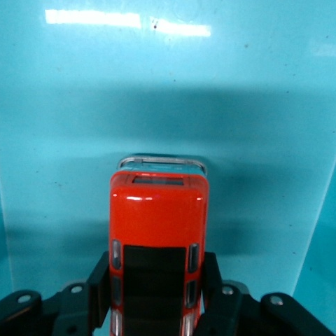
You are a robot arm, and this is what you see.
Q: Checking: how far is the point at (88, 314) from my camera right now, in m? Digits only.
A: 0.097
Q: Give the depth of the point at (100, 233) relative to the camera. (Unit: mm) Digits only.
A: 191
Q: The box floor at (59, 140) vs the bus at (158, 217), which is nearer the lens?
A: bus
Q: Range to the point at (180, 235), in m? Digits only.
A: 0.124
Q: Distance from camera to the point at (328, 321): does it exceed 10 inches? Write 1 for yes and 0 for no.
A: 0
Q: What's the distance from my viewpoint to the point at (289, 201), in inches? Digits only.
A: 7.1
